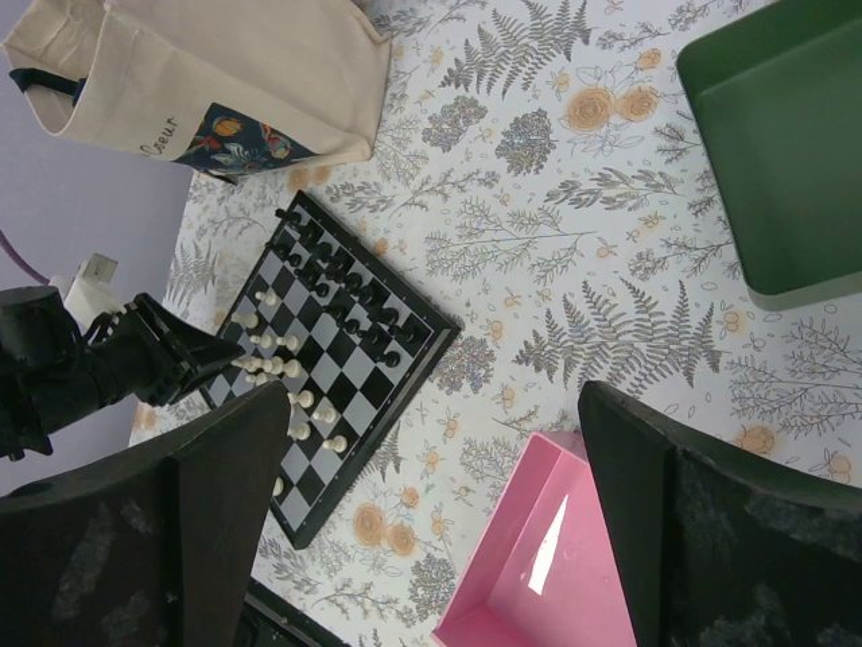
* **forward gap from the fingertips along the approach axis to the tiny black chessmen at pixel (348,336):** 0.26 metres
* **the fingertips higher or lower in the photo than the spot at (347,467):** higher
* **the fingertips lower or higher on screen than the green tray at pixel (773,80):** lower
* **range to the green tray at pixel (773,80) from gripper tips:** 0.38 metres
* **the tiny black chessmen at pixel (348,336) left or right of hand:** left
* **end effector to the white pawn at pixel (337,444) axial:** 0.17 metres
